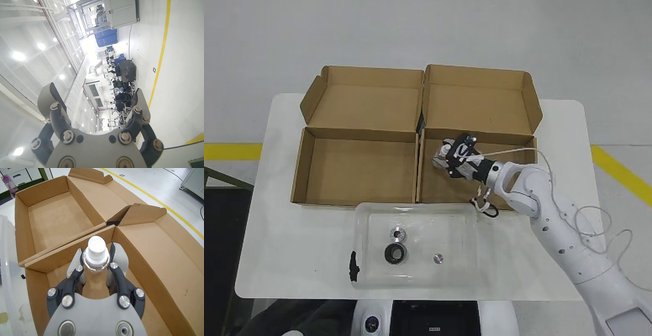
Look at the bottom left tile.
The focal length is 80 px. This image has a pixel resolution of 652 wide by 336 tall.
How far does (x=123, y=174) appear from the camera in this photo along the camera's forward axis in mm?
1797

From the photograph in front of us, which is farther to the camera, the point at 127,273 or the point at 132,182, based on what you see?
the point at 132,182

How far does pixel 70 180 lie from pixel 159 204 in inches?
65.13

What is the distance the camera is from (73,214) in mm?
290

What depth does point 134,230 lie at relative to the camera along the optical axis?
0.635 feet

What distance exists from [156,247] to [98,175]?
16.95 inches

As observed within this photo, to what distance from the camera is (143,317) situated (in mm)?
162

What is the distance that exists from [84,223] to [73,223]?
0.039 m

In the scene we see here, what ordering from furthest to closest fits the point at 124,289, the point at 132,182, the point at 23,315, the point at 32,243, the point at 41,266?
the point at 132,182 → the point at 32,243 → the point at 41,266 → the point at 23,315 → the point at 124,289

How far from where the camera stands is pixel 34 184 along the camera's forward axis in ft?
2.509

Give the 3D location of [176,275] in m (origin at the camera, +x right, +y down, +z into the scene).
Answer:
(0.164, 0.054, 0.150)

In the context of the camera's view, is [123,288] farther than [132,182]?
No

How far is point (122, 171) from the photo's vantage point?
187.8 centimetres

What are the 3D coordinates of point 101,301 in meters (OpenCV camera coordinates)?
(0.001, 0.040, 0.058)

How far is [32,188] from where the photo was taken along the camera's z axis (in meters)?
0.274

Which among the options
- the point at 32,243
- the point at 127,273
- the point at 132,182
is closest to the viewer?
the point at 127,273

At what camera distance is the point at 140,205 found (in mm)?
174

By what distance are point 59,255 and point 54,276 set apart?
7.0 cm

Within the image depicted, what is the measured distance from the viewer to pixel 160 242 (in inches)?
8.02

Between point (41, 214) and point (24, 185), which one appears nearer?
point (41, 214)

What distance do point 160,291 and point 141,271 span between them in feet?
0.157

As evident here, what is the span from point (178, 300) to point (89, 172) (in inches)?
20.80

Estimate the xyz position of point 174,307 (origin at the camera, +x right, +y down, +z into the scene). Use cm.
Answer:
(13.4, 10.3, 12.0)
